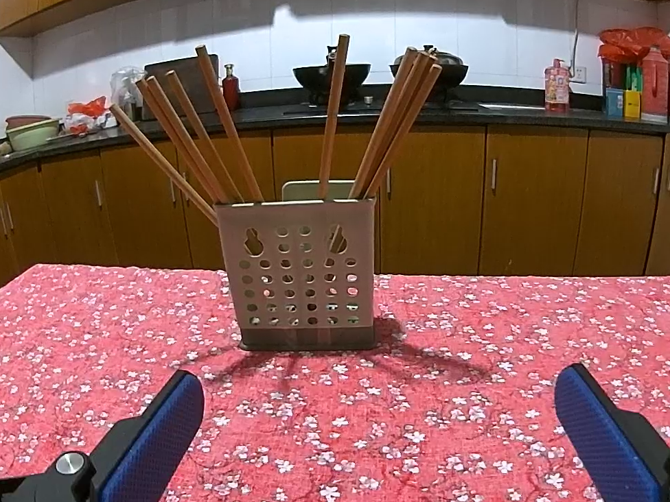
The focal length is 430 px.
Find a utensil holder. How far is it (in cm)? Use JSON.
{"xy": [298, 260], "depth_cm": 34.9}
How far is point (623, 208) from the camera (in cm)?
153.9
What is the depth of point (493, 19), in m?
1.784
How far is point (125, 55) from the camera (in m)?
1.793
